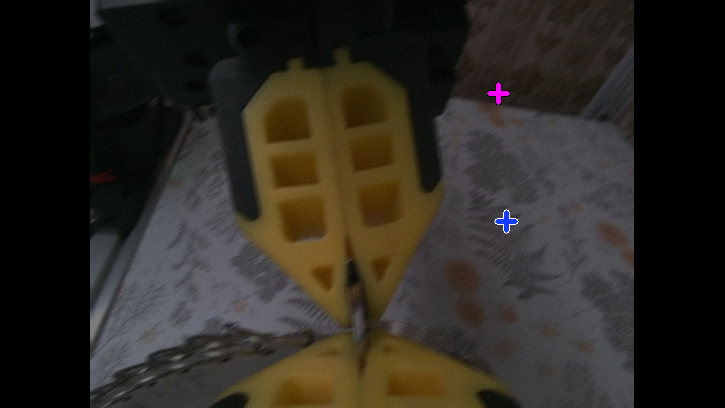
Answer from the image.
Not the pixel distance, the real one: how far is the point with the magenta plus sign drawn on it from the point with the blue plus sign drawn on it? It comes to 37.0 cm.
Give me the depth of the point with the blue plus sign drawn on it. Close to 45.8 cm.
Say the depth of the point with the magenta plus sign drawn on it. It's about 72.6 cm away.
